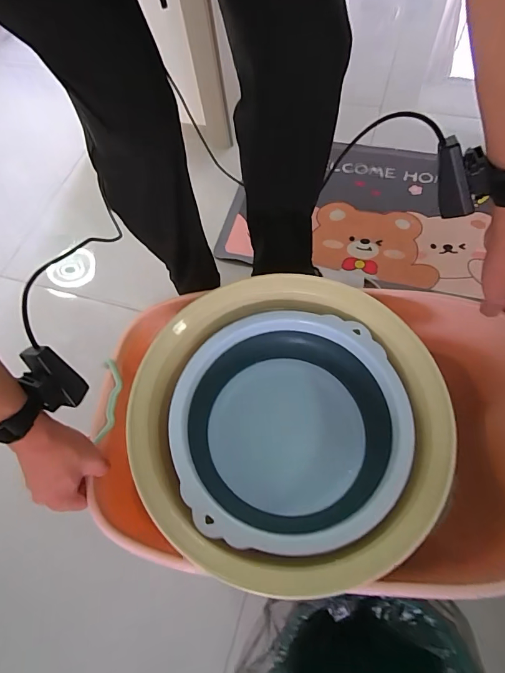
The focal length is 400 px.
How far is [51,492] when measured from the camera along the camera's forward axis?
1.354ft

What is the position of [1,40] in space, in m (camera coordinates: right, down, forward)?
(-0.971, -1.147, 1.528)

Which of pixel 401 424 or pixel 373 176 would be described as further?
pixel 373 176

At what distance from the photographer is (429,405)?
0.47 meters

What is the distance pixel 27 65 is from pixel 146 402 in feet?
5.76

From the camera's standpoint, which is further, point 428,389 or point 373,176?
point 373,176

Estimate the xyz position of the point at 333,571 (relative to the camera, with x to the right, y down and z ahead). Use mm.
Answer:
(83, 243, 407)

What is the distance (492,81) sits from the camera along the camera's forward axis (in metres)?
0.29

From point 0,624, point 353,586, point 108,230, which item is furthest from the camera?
point 108,230

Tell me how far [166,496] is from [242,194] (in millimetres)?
770

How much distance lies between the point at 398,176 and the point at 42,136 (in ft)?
4.62

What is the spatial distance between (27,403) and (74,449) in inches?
3.15

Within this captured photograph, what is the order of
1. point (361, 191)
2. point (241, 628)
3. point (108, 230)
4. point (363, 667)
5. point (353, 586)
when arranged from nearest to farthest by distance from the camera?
point (353, 586), point (363, 667), point (241, 628), point (361, 191), point (108, 230)

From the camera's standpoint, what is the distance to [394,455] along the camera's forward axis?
1.560ft

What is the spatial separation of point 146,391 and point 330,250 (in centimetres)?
60.7

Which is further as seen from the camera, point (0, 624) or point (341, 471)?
point (0, 624)

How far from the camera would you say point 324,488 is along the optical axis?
562 mm

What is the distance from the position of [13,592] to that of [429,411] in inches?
33.33

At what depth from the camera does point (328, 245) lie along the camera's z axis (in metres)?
0.94

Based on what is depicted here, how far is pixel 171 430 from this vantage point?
47.9 cm

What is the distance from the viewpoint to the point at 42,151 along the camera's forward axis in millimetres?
1591

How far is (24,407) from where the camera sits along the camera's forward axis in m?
0.36

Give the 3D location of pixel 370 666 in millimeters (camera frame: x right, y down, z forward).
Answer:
(167, 467, 559)
